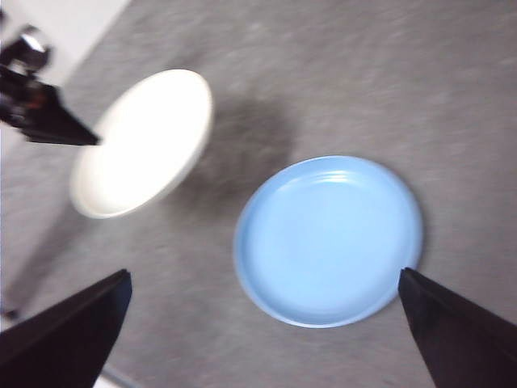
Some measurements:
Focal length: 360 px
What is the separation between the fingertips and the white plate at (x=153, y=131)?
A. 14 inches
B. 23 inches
A

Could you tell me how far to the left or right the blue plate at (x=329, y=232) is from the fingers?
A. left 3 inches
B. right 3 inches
B

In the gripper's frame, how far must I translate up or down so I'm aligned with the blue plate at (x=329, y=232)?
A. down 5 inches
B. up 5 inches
A

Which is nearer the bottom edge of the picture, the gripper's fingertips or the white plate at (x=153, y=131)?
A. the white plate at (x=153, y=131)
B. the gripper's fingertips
B

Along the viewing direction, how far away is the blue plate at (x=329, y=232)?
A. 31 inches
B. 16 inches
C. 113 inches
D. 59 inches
B

